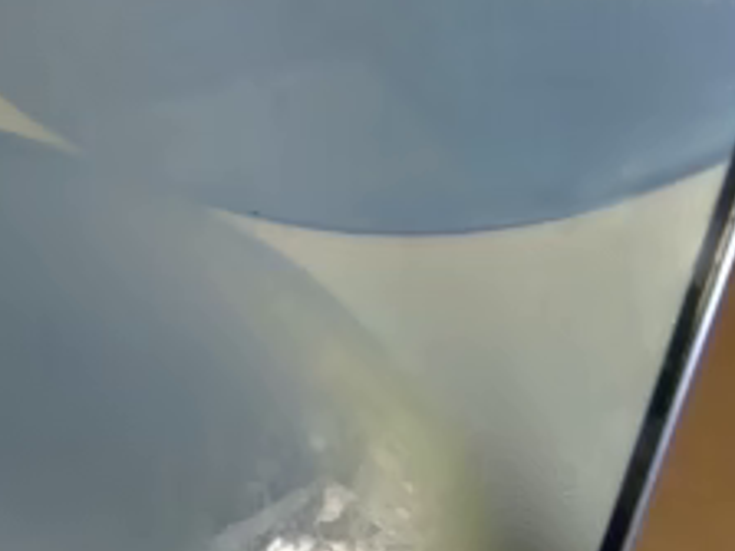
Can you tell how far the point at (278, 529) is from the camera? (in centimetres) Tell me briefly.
Approximately 7.9 centimeters.
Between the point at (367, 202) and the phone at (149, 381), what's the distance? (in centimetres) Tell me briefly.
Estimated: 1.9 centimeters.
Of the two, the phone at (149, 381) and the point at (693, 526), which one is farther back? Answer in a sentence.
It's the point at (693, 526).
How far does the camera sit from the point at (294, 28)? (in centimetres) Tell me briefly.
Around 6.3 centimeters.
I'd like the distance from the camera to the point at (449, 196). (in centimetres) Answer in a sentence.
It's 7.0 centimeters away.
